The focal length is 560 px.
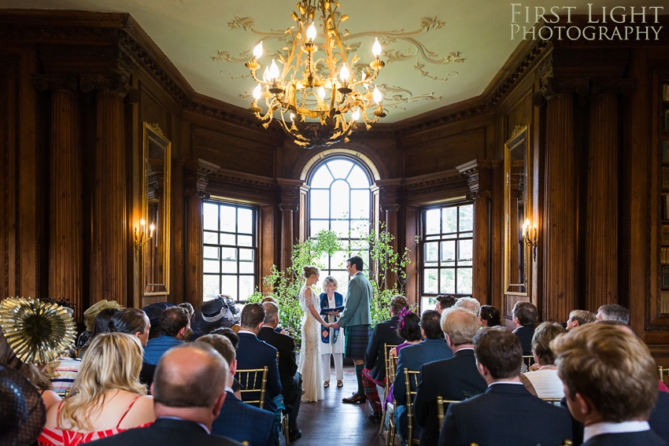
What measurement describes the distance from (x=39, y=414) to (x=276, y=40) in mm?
6002

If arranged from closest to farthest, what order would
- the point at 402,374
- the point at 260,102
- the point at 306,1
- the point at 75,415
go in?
the point at 75,415, the point at 402,374, the point at 306,1, the point at 260,102

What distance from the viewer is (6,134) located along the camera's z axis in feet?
18.5

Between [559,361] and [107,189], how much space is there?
528 centimetres

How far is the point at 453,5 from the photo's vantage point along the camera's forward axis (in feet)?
18.7

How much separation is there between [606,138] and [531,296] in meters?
1.90

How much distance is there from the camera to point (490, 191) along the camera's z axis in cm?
831

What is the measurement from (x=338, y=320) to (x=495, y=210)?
317 cm

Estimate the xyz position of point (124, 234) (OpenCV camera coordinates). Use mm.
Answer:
(-2242, 126, 5996)

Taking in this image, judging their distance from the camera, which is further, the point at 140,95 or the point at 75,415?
the point at 140,95

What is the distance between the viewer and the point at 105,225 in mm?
5793

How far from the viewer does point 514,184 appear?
24.7 feet

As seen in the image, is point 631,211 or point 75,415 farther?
point 631,211

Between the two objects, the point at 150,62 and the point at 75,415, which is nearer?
the point at 75,415

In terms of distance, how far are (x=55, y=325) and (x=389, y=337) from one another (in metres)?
3.43

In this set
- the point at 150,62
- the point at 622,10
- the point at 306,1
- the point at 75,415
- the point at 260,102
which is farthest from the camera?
the point at 260,102

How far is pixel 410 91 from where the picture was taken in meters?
8.54

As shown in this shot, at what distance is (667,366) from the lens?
226 inches

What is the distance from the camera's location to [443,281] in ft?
31.7

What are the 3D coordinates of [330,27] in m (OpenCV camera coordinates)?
(-0.04, -1.62, 4.64)

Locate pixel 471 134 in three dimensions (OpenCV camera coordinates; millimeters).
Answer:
(2173, -1403, 8930)

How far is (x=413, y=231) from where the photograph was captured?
10.1 metres

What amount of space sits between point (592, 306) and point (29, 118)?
6072mm
